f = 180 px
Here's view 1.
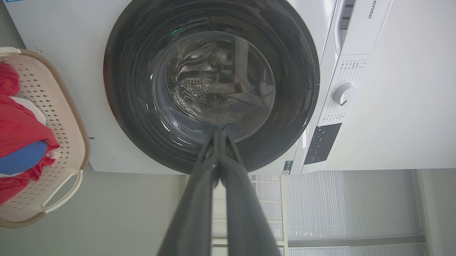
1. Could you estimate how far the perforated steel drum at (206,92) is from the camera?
around 0.477 m
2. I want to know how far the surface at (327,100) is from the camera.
around 0.453 m
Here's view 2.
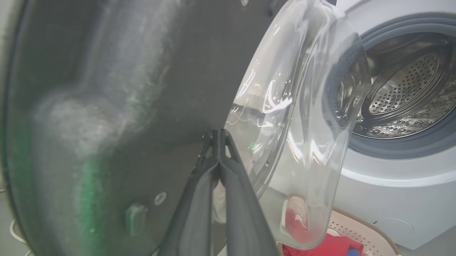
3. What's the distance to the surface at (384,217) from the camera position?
around 0.509 m
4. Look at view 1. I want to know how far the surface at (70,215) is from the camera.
around 0.542 m
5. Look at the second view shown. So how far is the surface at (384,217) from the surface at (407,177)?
around 0.161 m
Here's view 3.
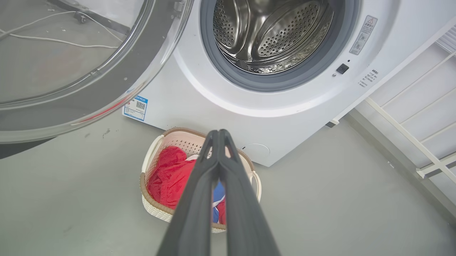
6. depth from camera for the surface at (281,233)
around 0.599 m
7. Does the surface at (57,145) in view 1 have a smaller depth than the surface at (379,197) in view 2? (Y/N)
Y
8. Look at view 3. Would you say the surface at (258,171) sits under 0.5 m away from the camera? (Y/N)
N
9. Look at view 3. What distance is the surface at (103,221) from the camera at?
around 0.412 m
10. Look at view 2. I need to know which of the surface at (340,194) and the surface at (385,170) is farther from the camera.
the surface at (340,194)
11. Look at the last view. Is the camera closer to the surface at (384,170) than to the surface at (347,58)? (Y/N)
N
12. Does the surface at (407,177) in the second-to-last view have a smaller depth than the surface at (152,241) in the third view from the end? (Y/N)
Y
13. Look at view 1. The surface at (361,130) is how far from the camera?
around 0.537 m
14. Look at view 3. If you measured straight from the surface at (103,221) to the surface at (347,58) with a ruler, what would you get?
around 0.712 m
